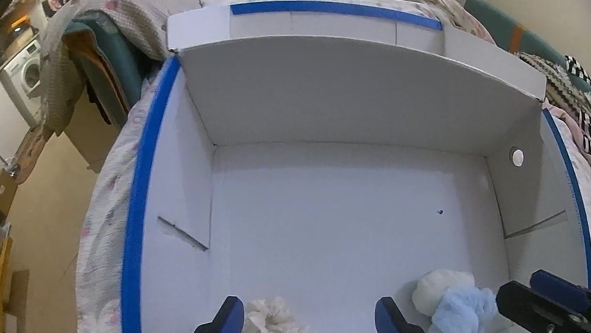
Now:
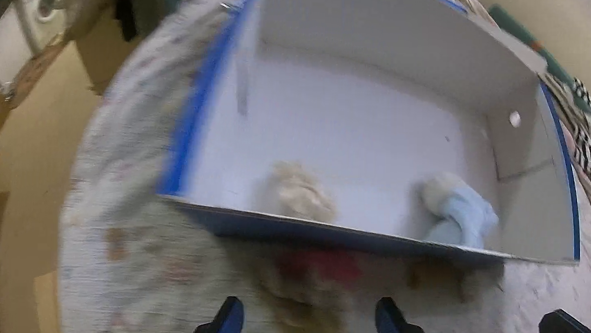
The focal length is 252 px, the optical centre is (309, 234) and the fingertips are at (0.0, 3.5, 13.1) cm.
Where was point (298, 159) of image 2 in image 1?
[268, 295]
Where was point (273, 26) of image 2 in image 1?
[218, 129]
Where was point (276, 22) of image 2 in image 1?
[219, 126]
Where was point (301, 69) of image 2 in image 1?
[260, 174]
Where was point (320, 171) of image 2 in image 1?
[294, 302]
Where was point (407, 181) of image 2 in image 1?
[394, 287]
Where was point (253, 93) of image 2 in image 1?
[213, 218]
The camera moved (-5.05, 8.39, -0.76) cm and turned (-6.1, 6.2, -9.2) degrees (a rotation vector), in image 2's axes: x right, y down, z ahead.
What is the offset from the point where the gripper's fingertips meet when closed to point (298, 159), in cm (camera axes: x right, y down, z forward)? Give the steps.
In image 1: (268, 295)
Lens distortion: small
With the camera's turn undone = (268, 295) rotated by (6.1, -6.2, 9.2) degrees = (233, 259)
Shift in y = 259 − 159 = 100 px
Pixels from centre = 259 − 234 = 25 px
Depth = (focal length × move down − pixels from centre × move ahead) / shift = (252 × 8.39 − 25 × (-0.76)) / 100 = (2114.28 − (-19)) / 100 = 2133.28 / 100 = 21.3 cm
Right of the camera ≈ -1.0 cm
Down from the camera ≈ -6.5 cm
Offset = (right, down, depth) − fingertips = (-1.0, -6.5, 21.3) − (0.0, 3.5, 13.1) = (-1.0, -10.0, 8.2) cm
Between the fingers? no
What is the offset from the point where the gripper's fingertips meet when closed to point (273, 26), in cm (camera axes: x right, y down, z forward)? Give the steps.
In image 1: (218, 129)
Lens distortion: large, but it mostly cancels out here
With the camera's turn undone = (218, 129) rotated by (6.1, -6.2, 9.2) degrees = (202, 73)
Shift in x = 202 − 273 = -71 px
Pixels from centre = 202 − 309 = -107 px
Depth = (focal length × move right − pixels from centre × move ahead) / shift = (252 × (-5.05) − (-107) × (-0.76)) / (-71) = (-1272.6 − 81.32) / (-71) = -1353.92 / (-71) = 19.1 cm
Right of the camera ≈ -3.6 cm
Down from the camera ≈ -21.2 cm
Offset = (right, down, depth) − fingertips = (-3.6, -21.2, 19.1) − (0.0, 3.5, 13.1) = (-3.6, -24.7, 6.0) cm
Between the fingers? no
